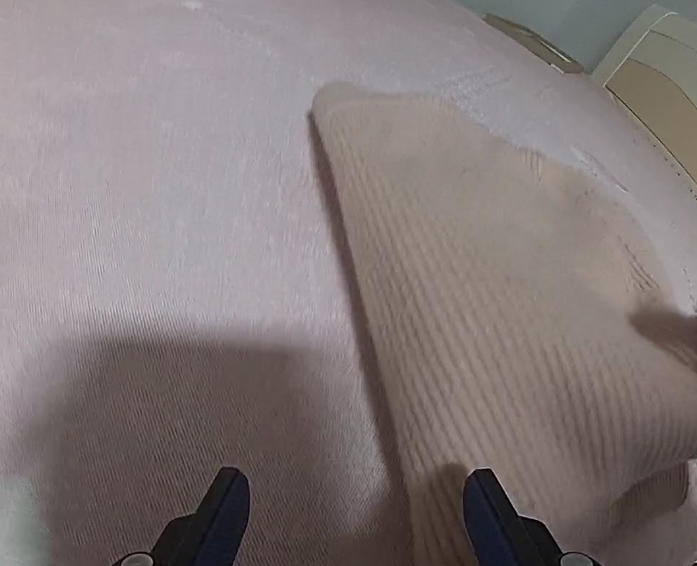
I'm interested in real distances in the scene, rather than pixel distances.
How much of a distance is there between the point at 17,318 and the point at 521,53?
129.7cm

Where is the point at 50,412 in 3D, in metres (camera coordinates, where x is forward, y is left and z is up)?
(0.125, 0.104, -0.040)

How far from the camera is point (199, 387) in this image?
0.154 m

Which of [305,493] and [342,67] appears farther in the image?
[342,67]

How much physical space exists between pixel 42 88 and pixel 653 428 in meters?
0.405

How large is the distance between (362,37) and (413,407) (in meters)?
0.539

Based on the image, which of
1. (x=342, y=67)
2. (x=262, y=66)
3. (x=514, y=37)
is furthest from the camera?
(x=514, y=37)

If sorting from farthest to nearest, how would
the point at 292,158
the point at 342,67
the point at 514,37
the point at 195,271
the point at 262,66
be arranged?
the point at 514,37, the point at 342,67, the point at 262,66, the point at 292,158, the point at 195,271

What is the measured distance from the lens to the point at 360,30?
22.02 inches

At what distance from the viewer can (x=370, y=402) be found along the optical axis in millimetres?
176

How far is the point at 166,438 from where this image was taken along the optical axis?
13.7 cm

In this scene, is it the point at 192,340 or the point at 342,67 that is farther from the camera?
the point at 342,67

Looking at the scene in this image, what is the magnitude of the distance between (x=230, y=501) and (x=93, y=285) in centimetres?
11.8

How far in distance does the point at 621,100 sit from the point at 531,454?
75.02 inches

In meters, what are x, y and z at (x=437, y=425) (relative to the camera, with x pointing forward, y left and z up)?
(0.146, -0.031, -0.048)

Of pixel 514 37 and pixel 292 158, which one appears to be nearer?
pixel 292 158

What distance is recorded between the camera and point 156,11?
1.296 feet

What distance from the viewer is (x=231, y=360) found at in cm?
16.7

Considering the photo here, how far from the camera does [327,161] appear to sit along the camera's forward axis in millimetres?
284

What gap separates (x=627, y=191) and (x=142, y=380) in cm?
73.8

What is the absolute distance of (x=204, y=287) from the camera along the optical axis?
0.184 meters

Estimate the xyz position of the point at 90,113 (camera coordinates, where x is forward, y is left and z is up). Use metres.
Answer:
(0.241, 0.164, 0.117)

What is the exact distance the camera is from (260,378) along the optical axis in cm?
16.6
